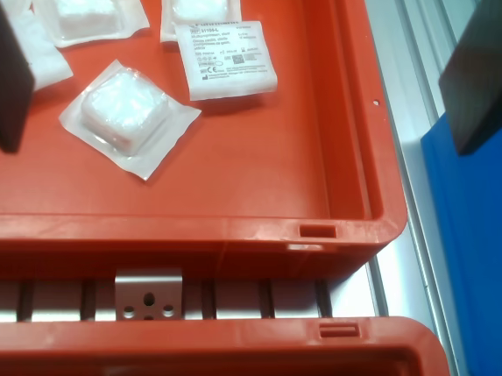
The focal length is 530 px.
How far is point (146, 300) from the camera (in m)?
0.330
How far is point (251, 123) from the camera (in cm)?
43.0
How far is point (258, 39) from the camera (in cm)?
43.2
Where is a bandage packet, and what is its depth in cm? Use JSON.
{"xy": [121, 115], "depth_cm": 38.5}
